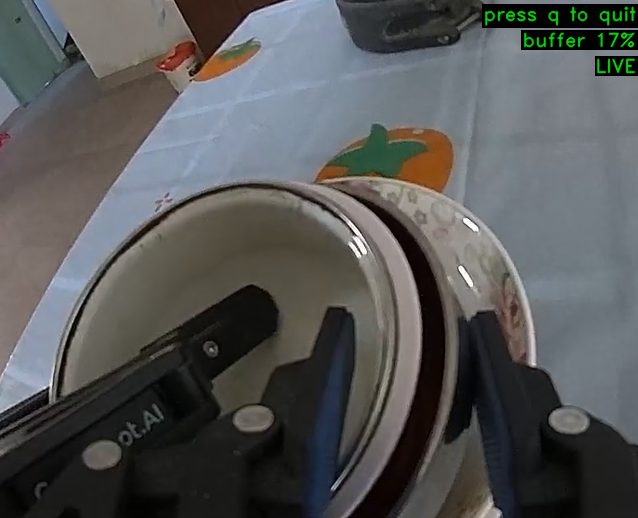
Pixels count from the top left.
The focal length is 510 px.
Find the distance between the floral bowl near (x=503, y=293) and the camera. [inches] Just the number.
5.7
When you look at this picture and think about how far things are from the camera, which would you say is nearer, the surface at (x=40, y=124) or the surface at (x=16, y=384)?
surface at (x=16, y=384)
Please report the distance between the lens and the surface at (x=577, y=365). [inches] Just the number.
6.8
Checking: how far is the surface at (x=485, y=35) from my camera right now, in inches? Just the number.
13.8
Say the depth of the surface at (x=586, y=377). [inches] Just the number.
6.6
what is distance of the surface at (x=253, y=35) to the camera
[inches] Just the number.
22.1
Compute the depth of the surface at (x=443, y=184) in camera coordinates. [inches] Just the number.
10.4
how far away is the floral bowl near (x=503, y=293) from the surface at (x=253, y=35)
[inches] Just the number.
20.3
